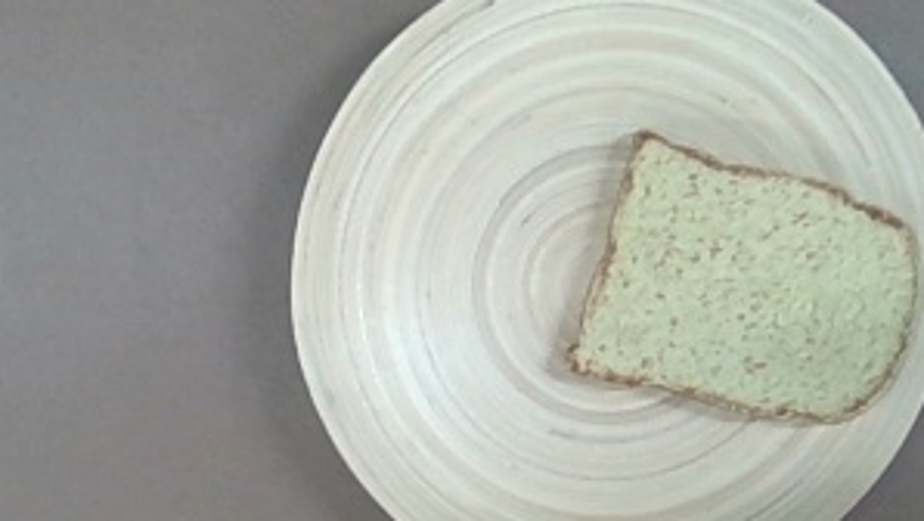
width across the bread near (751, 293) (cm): 14.1
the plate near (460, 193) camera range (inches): 22.6
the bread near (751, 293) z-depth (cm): 55.7
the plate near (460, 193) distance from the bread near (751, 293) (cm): 14.4
